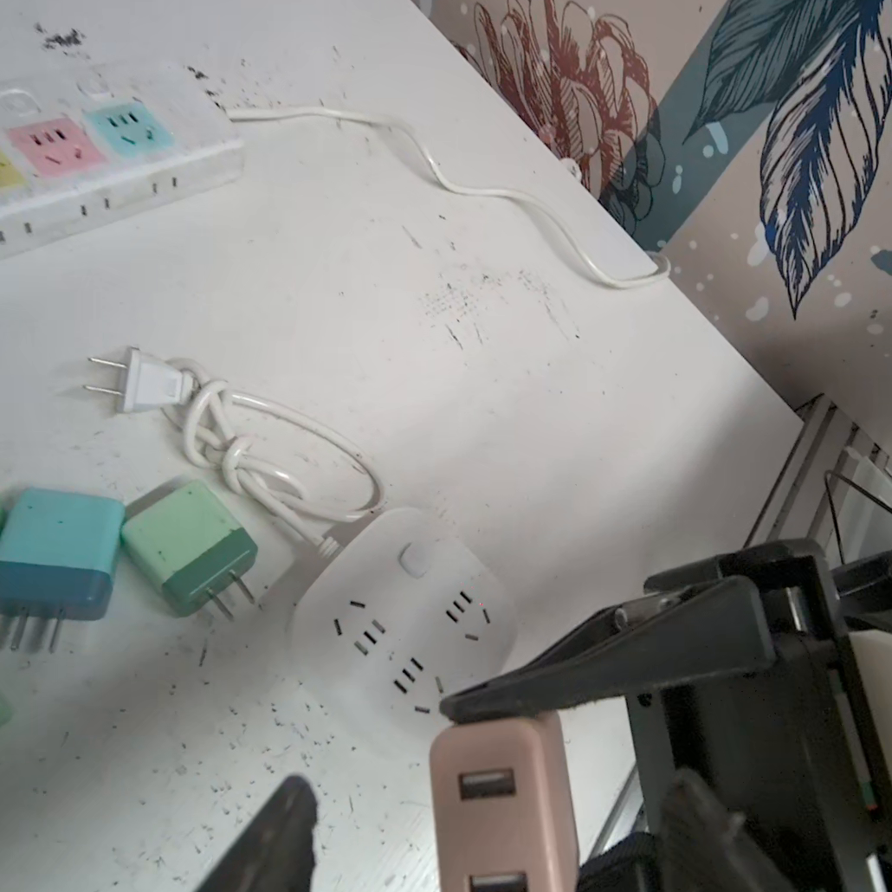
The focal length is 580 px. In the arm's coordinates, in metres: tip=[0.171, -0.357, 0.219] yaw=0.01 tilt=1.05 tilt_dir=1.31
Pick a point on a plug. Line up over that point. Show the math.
Plug: at (506, 833)
Going straight down, the gripper lands at: (284, 823)
Error right in the picture ≈ 0.018 m
Error up in the picture ≈ -0.004 m
Picture right, in the arm's axes = (cos(yaw), sin(yaw)) = (cos(0.01), sin(0.01)) = (1.000, 0.010)
Picture up, in the arm's axes = (-sin(yaw), cos(yaw)) = (-0.010, 1.000)
Move = error right × picture right + error up × picture up = 0.018 × (1.000, 0.010) + (-0.004) × (-0.010, 1.000) = (0.018, -0.004) m
Target = tip + move = (0.171, -0.357) + (0.018, -0.004) = (0.189, -0.361) m
Length of the move = √(0.018² + (-0.004)²) = 0.018 m
Lined up already (within 0.02 m)? 0.018 < 0.02, so yes
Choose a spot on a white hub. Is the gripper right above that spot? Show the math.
White hub: at (406, 616)
Going straight down, the gripper lands at: (284, 823)
Error right in the picture ≈ 0.041 m
Error up in the picture ≈ 0.083 m
Picture right, in the arm's axes = (cos(yaw), sin(yaw)) = (cos(0.01), sin(0.01)) = (1.000, 0.010)
Picture up, in the arm's axes = (-sin(yaw), cos(yaw)) = (-0.010, 1.000)
Move = error right × picture right + error up × picture up = 0.041 × (1.000, 0.010) + 0.083 × (-0.010, 1.000) = (0.040, 0.083) m
Target = tip + move = (0.171, -0.357) + (0.040, 0.083) = (0.211, -0.274) m
Length of the move = √(0.040² + 0.083²) = 0.092 m
Lined up (within 0.02 m)? 0.092 ≥ 0.02, so no
